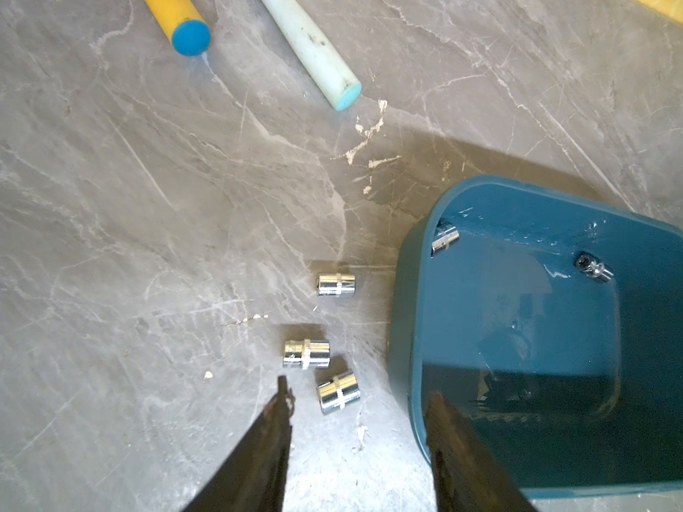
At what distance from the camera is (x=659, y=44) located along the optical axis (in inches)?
12.51

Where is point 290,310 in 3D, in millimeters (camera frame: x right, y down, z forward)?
(-33, 34, 196)

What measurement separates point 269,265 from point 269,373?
66 millimetres

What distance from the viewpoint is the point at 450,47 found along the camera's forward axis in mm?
245

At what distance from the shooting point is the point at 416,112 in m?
0.231

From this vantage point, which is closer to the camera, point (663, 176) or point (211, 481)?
point (211, 481)

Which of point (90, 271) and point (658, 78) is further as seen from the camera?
point (658, 78)

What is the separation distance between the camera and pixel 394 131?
225 mm

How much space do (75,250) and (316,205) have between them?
14.3cm

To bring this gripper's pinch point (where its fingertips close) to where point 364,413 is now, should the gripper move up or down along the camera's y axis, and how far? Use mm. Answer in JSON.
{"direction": "down", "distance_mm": 54}

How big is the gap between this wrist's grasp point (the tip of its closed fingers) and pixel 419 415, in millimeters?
57

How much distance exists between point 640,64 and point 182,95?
474mm

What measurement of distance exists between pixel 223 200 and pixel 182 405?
0.392 ft

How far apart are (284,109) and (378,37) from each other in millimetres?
102

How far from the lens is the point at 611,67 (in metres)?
0.292

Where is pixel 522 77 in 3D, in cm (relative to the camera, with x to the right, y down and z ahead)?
(17.4, -16.0, 26.1)

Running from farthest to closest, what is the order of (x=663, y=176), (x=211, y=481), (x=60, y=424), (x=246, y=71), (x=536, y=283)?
(x=663, y=176), (x=536, y=283), (x=246, y=71), (x=60, y=424), (x=211, y=481)

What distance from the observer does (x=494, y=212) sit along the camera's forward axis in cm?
20.4

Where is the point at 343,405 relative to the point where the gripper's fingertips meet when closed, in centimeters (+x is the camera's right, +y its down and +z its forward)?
(-0.3, 4.0, 8.7)

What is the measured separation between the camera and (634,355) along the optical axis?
237mm

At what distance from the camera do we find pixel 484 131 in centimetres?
24.4

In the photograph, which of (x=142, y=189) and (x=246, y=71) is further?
(x=246, y=71)

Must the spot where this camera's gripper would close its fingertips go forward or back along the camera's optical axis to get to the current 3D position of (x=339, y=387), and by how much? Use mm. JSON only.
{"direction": "forward", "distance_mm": 88}

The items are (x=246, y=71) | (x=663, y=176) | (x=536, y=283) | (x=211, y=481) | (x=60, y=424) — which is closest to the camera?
(x=211, y=481)

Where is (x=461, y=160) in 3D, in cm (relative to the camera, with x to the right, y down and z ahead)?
(10.3, -7.6, 23.6)

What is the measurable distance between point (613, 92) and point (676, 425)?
0.979ft

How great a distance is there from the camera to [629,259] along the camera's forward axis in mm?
235
